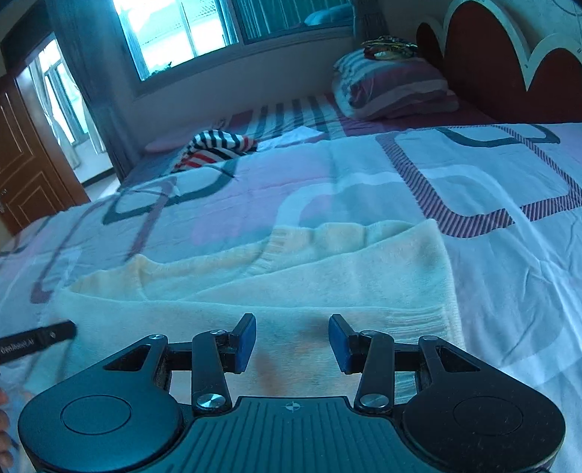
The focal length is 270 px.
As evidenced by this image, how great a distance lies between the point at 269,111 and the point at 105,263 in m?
1.52

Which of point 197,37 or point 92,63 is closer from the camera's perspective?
point 92,63

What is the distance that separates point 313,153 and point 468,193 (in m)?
0.21

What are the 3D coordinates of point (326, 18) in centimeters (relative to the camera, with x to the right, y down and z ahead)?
(26.0, -165.8, 160.4)

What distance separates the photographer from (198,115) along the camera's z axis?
5.690ft

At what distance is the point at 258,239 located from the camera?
25.9cm

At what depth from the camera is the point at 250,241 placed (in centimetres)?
26.1

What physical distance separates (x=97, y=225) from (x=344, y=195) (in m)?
0.40

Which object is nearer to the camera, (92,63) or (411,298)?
(411,298)

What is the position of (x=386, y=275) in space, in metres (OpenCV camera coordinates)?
(0.067, 0.027, 0.186)

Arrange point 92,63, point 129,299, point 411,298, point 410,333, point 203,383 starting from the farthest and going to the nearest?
1. point 92,63
2. point 129,299
3. point 411,298
4. point 410,333
5. point 203,383

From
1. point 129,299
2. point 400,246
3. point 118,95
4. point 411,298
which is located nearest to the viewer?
point 411,298

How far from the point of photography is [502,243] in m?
0.19

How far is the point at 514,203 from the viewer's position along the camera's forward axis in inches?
8.41

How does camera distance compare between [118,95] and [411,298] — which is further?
[118,95]

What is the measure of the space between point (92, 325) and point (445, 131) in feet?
1.69

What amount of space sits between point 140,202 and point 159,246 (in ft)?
0.49

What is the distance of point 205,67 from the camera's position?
155.9cm

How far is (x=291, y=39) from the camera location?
1.47 metres

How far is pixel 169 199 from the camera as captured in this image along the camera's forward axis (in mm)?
373

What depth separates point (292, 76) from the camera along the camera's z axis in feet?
5.29

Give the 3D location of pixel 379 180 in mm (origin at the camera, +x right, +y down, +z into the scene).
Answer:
(96, -61, 288)

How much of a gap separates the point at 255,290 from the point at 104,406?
15.9 centimetres
